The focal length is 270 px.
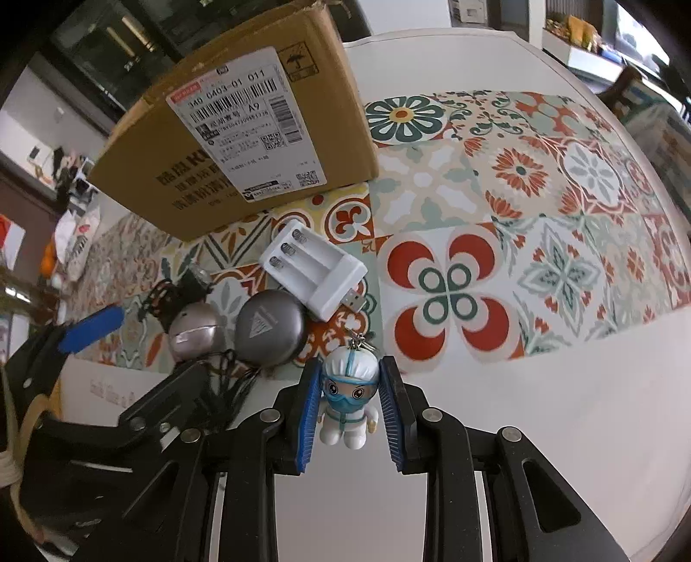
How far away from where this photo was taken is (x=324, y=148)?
0.557ft

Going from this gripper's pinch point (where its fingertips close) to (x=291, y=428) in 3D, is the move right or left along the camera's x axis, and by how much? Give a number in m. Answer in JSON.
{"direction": "left", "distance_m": 0.018}

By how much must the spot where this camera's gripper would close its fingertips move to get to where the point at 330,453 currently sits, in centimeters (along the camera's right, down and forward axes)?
(-1.4, 6.9, 3.1)

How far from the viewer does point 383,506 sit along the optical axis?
0.453 ft

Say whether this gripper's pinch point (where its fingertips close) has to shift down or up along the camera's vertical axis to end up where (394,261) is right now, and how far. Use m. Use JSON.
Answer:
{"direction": "up", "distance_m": 0.062}

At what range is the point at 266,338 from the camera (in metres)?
0.167

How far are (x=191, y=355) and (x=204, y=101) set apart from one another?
0.617 ft

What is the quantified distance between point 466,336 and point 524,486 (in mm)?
122

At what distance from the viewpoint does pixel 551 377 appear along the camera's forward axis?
0.132 meters

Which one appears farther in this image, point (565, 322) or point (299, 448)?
point (565, 322)

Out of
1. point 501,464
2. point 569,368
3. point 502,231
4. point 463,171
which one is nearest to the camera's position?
point 501,464

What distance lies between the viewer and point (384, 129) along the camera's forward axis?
230 millimetres

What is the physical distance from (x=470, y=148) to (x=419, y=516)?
0.975ft

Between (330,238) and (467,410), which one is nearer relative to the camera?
(467,410)

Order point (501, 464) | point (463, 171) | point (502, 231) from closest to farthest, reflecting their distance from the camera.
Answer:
point (501, 464) < point (502, 231) < point (463, 171)

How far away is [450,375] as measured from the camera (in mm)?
154

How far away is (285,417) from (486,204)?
0.644 feet

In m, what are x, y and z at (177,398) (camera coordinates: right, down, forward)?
(-0.076, 0.044, 0.093)

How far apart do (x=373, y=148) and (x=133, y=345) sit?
35.0 centimetres

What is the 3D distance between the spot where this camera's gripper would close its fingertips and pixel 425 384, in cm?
5.7

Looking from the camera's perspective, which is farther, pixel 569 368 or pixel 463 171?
pixel 463 171

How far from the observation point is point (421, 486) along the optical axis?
137mm

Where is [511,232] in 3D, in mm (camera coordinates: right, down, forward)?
(120, -48, 166)

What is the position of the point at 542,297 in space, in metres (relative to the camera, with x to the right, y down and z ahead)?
(0.132, 0.000, 0.148)

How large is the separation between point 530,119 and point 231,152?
11.63 inches

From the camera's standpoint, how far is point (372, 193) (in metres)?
0.209

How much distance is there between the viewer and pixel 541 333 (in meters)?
0.142
